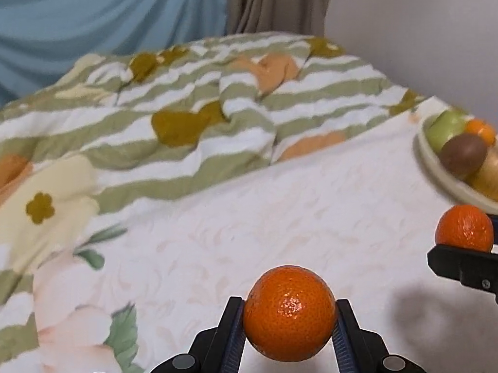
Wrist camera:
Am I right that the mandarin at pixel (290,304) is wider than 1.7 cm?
yes

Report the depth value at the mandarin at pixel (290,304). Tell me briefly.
The camera is 9.7 cm from the mandarin at pixel (290,304).

